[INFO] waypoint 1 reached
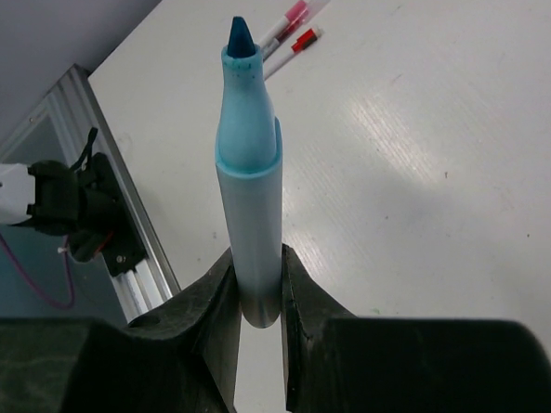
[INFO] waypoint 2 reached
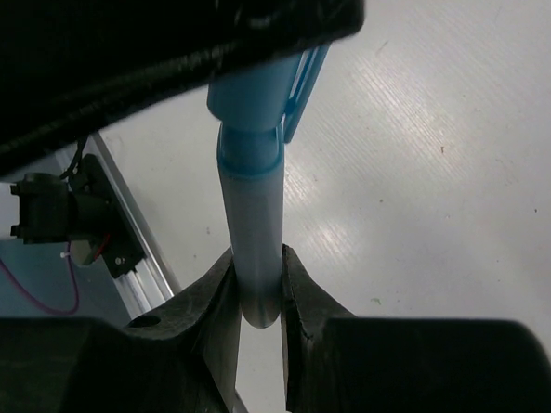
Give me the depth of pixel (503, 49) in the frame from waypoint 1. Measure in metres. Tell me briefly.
Roughly 0.377 m.
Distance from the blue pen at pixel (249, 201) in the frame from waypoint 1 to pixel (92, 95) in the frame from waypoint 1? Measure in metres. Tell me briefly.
My estimate is 0.664 m.
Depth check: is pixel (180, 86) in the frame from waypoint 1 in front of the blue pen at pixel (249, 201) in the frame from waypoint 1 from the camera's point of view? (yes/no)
No.
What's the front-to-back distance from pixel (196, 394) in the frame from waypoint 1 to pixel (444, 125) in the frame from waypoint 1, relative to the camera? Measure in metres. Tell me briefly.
0.327 m.
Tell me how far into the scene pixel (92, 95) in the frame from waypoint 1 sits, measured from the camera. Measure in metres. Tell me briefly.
Roughly 0.638 m.
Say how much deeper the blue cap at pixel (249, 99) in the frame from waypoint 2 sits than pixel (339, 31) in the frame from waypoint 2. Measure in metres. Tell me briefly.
The gap is 0.021 m.
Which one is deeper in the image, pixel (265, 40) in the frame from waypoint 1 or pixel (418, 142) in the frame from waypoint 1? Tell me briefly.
The farther one is pixel (265, 40) in the frame from waypoint 1.
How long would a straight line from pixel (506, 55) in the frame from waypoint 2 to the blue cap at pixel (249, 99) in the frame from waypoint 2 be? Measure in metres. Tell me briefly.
About 0.357 m apart.
